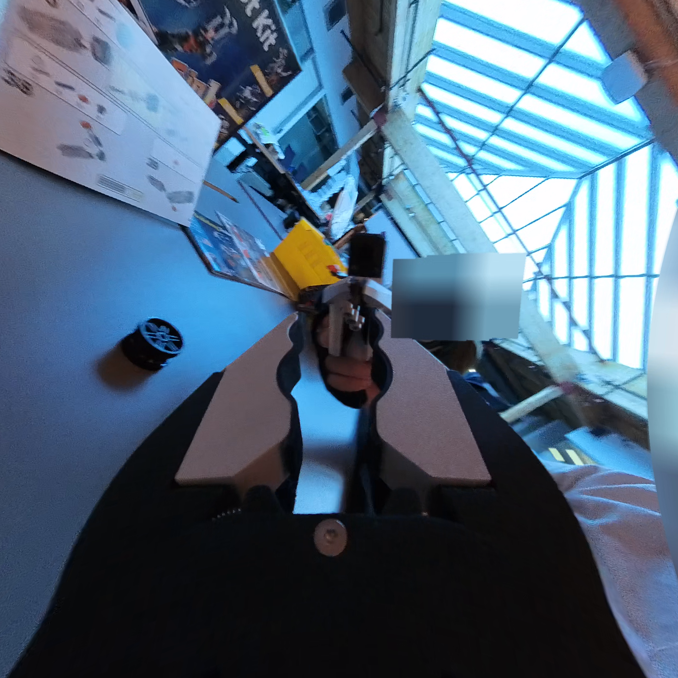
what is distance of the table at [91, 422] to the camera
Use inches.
Approximately 5.5in.
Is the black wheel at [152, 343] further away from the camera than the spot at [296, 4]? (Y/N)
N.
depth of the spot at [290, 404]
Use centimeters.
Approximately 8.2cm.
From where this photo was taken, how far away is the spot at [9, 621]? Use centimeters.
Approximately 8.8cm.
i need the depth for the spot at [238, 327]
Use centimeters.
Approximately 31.5cm.
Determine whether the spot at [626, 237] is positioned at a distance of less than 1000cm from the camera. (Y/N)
Y.
